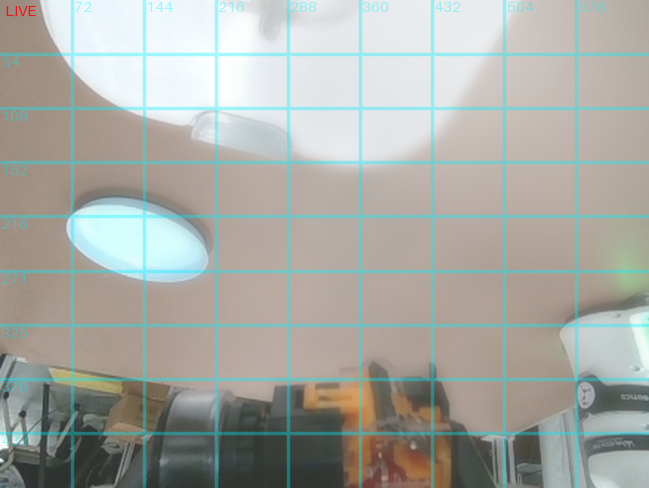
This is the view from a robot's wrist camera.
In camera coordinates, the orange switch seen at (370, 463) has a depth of 12.2 centimeters.
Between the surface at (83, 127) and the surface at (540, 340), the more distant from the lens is the surface at (540, 340).
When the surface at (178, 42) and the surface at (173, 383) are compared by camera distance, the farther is the surface at (173, 383).
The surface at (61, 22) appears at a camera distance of 31.5 centimeters.
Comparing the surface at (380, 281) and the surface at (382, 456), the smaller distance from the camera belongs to the surface at (382, 456).
